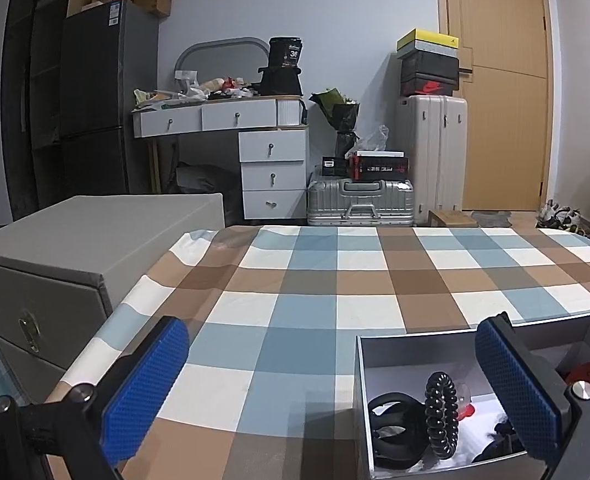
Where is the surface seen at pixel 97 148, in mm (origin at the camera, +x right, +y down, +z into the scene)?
(-1166, -511, 1685)

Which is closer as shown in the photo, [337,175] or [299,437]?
[299,437]

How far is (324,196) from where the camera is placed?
57.57 inches

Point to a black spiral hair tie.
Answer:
(441, 413)

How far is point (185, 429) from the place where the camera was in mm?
194

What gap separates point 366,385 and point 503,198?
2.381 metres

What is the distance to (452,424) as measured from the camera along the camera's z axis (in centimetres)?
14.6

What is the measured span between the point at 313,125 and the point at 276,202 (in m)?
0.574

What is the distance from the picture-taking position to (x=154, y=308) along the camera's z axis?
0.340 metres

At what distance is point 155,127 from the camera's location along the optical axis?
65.09 inches

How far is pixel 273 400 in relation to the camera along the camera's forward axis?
22.2cm

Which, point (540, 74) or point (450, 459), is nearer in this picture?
point (450, 459)

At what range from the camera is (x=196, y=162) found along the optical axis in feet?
6.917

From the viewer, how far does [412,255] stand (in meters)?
0.447

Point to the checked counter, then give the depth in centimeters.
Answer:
[331,289], 37.1 centimeters

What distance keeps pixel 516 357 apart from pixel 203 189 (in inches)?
76.91

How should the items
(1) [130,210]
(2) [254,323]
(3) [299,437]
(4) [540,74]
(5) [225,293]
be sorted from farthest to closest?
1. (4) [540,74]
2. (1) [130,210]
3. (5) [225,293]
4. (2) [254,323]
5. (3) [299,437]

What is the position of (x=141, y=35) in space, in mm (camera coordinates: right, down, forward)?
(-987, -1229, 1658)

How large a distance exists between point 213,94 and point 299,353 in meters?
1.684
